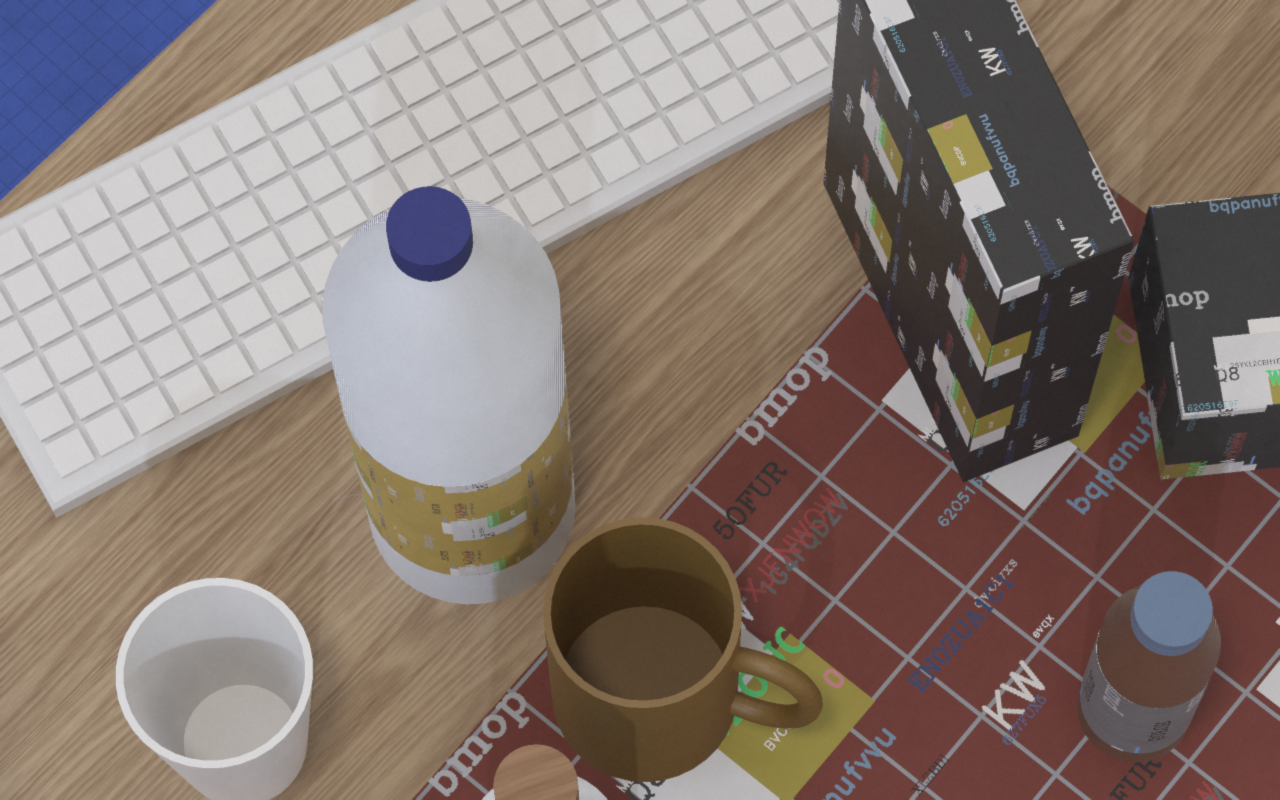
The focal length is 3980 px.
The keyboard @ x=299, y=159 appears at a camera distance of 1.7 metres.
The image puts the mug @ x=653, y=644 at a depth of 1.7 metres.
The vector from the keyboard @ x=299, y=159 to the bottle @ x=1149, y=668 has a length of 0.4 metres.
From the box @ x=974, y=219 to the spot at x=388, y=774 it is 0.4 metres.
Straight-line distance, the spot at x=14, y=236 to the mug @ x=653, y=644: 0.3 metres.
